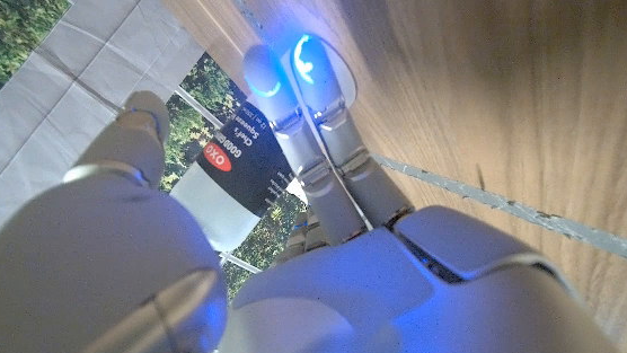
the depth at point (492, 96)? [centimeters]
11.4 centimeters
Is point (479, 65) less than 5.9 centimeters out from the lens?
no
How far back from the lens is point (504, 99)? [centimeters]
11.1 centimeters
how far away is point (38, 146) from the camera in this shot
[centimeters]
35.4 centimeters
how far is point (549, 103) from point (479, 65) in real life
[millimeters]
28 millimeters
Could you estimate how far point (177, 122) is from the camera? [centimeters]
43.6 centimeters
